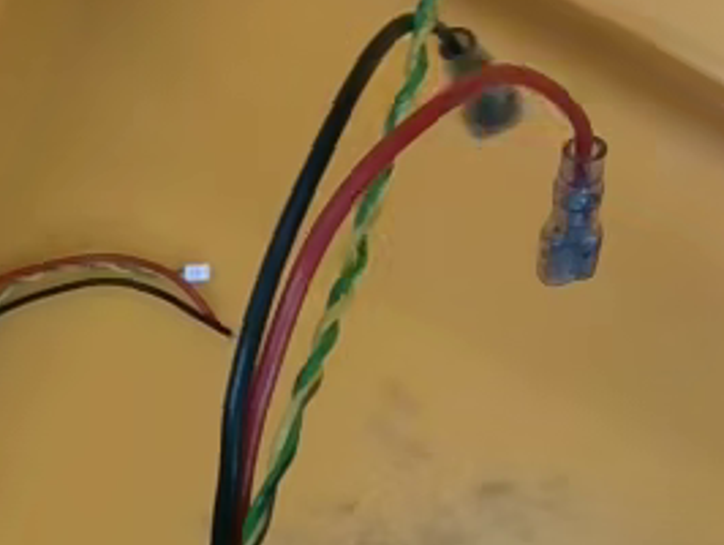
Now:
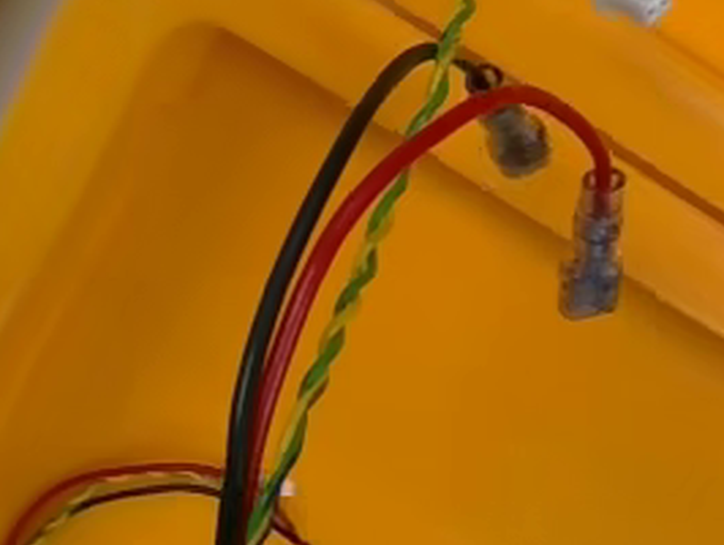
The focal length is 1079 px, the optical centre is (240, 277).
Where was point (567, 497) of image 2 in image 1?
[488, 261]
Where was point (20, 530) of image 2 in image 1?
out of view
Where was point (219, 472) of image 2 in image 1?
[133, 262]
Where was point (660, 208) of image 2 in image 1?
out of view
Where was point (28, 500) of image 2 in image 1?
out of view
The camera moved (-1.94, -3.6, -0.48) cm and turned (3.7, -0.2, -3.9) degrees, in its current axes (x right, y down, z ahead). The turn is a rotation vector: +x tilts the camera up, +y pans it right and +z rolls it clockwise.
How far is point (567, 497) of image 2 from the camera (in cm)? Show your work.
Match in image 1: (488, 261)
Lens distortion: small
Without the rotation = (488, 261) rotated by (-3.7, 0.2, 3.9) degrees = (491, 348)
Parallax in y = 348 − 497 = -149 px
Pixels from centre = 348 − 277 = 71 px
Depth = (focal length × move down − pixels from centre × move ahead) ÷ parallax = (1079 × (-3.6) − 71 × (-0.48)) ÷ (-149) = (-3884.4 − (-34.08)) ÷ (-149) = -3850.32 ÷ (-149) = 25.8 cm
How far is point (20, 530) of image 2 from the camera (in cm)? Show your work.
Match in image 1: out of view, so can't triangulate
Estimated depth ≈ 27.3 cm
